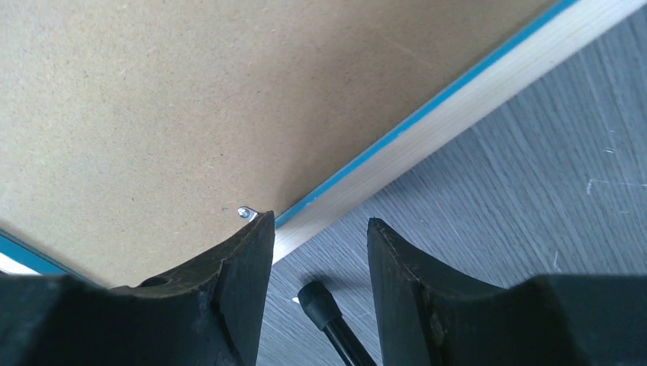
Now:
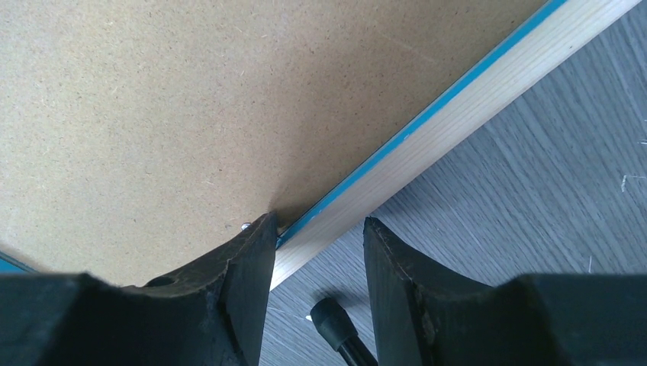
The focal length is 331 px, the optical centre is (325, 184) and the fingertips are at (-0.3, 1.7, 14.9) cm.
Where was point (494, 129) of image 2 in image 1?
[479, 130]
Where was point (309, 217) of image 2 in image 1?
[304, 204]
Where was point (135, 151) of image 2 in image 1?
[138, 132]
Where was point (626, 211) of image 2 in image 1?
[589, 212]
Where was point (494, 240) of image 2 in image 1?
[472, 233]
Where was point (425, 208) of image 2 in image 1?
[411, 200]
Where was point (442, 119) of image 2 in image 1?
[432, 120]
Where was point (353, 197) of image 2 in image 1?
[347, 187]
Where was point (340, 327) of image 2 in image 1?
[326, 308]
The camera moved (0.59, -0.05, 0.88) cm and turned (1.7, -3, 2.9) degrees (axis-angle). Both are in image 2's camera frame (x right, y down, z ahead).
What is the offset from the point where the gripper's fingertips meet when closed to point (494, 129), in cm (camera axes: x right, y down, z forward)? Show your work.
Same point in image 1: (479, 130)
Lens distortion: small
With the camera's turn undone = (479, 130) rotated by (-1.7, 3, -2.9) degrees = (497, 130)
Shift in x = 497 - 494 = 3 px, too small to triangulate
Depth ≈ 13.2 cm
Right of the camera = (x - centre x) · depth / focal length = (494 - 325) · 13.2 / 331 = 6.7 cm
Down from the camera = (y - centre y) · depth / focal length = (129 - 184) · 13.2 / 331 = -2.2 cm
Offset = (right, down, depth) - fingertips = (6.7, -2.2, 13.2) - (-0.3, 1.7, 14.9) = (7.0, -3.9, -1.7) cm
Between the fingers? no
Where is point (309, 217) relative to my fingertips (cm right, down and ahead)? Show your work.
Same point in image 1: (304, 204)
Lens distortion: small
With the camera's turn undone = (304, 204) rotated by (-1.7, 3, -2.9) degrees = (323, 214)
Shift in x = 323 - 309 = 14 px
Pixels from centre = 323 - 325 = -2 px
Depth = (focal length · move right - pixels from centre · move ahead) / shift = (331 · 0.59 - (-2) · 0.88) / 14 = (195.29 - (-1.76)) / 14 = 197.05 / 14 = 14.1 cm
Right of the camera = (x - centre x) · depth / focal length = (309 - 325) · 14.1 / 331 = -0.7 cm
Down from the camera = (y - centre y) · depth / focal length = (217 - 184) · 14.1 / 331 = 1.4 cm
Offset = (right, down, depth) - fingertips = (-0.7, 1.4, 14.1) - (-0.3, 1.7, 14.9) = (-0.4, -0.3, -0.8) cm
Between the fingers? yes
